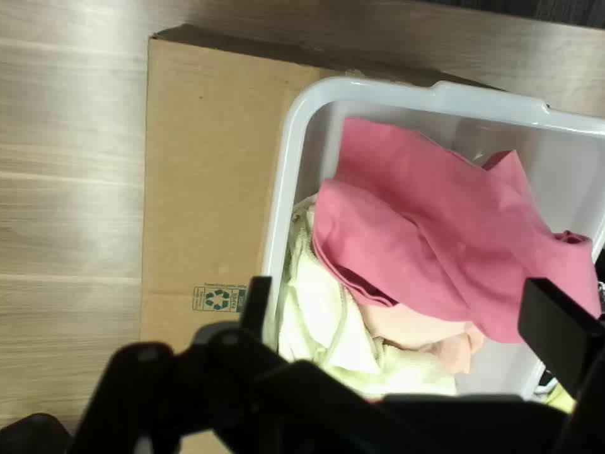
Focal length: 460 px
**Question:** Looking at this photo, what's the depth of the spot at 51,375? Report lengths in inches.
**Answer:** 31.4 in.

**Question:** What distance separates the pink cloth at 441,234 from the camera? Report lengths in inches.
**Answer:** 13.5 in.

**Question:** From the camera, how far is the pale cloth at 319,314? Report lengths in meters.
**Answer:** 0.386 m.

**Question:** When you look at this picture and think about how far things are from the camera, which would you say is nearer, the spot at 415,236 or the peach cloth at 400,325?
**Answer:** The spot at 415,236.

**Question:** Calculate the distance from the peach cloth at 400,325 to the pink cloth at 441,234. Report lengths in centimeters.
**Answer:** 12.0 cm.

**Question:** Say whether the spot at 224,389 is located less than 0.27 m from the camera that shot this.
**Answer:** Yes.

